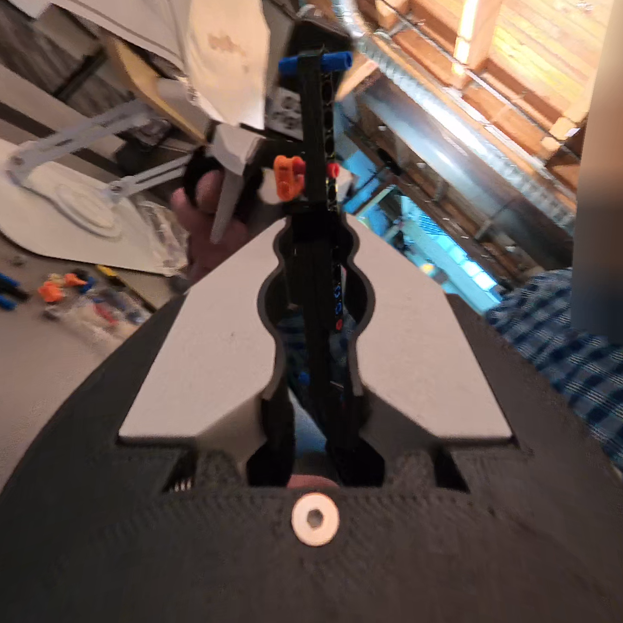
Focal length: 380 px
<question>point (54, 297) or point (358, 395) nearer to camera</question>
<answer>Looks like point (358, 395).</answer>
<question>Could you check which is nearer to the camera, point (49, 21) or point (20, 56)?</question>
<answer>The nearer one is point (20, 56).</answer>
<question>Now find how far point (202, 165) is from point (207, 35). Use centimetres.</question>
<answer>My estimate is 21.0 centimeters.</answer>
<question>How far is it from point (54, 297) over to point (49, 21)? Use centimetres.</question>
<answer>Just about 543.1 centimeters.</answer>
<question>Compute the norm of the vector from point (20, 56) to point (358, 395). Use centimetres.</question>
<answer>My estimate is 401.1 centimeters.</answer>
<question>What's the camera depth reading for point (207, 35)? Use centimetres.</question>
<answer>Somewhere near 31.4 centimeters.</answer>
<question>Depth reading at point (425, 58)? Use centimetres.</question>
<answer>Roughly 421.5 centimeters from the viewpoint.</answer>
